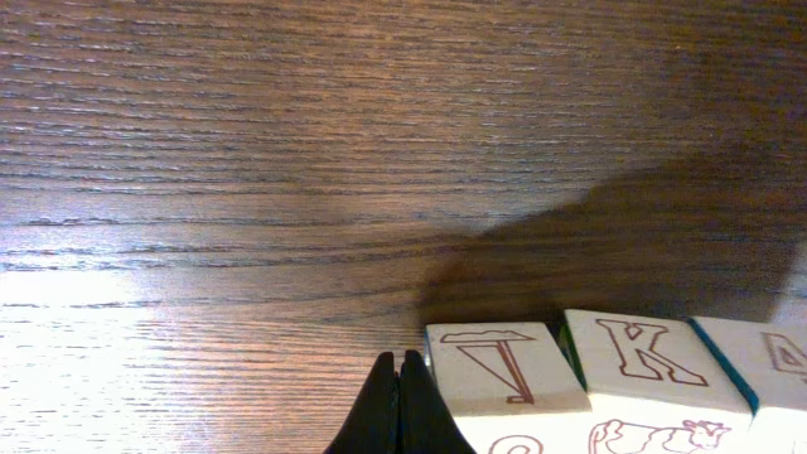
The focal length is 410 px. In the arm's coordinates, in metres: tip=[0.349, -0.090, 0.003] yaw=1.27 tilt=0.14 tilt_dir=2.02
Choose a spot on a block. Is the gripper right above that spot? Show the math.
Block: pixel (511, 390)
Going straight down, the gripper lands at: (396, 339)
Gap right in the picture ~ 0.023 m
Gap up in the picture ~ 0.003 m
Picture right, in the arm's axes = (cos(yaw), sin(yaw)) = (cos(1.27), sin(1.27)) = (0.296, 0.955)
Picture up, in the arm's axes = (-sin(yaw), cos(yaw)) = (-0.955, 0.296)
Move = gap right * picture right + gap up * picture up = 0.023 * (0.296, 0.955) + 0.003 * (-0.955, 0.296) = (0.004, 0.023) m
Goal = tip + move = (0.349, -0.090) + (0.004, 0.023) = (0.353, -0.067) m
Distance to move = sqrt(0.004**2 + 0.023**2) = 0.023 m
Lined up (within 0.02 m)? 0.023 >= 0.02, so no
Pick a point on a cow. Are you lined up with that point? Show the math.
Cow: pixel (618, 436)
Going straight down, the gripper lands at: (396, 339)
Gap right in the picture ~ 0.048 m
Gap up in the picture ~ -0.009 m
Picture right, in the arm's axes = (cos(yaw), sin(yaw)) = (cos(1.27), sin(1.27)) = (0.296, 0.955)
Picture up, in the arm's axes = (-sin(yaw), cos(yaw)) = (-0.955, 0.296)
Move = gap right * picture right + gap up * picture up = 0.048 * (0.296, 0.955) + (-0.009) * (-0.955, 0.296) = (0.023, 0.043) m
Goal = tip + move = (0.349, -0.090) + (0.023, 0.043) = (0.372, -0.047) m
Distance to move = sqrt(0.023**2 + 0.043**2) = 0.049 m
Lined up (within 0.02 m)? 0.049 >= 0.02, so no
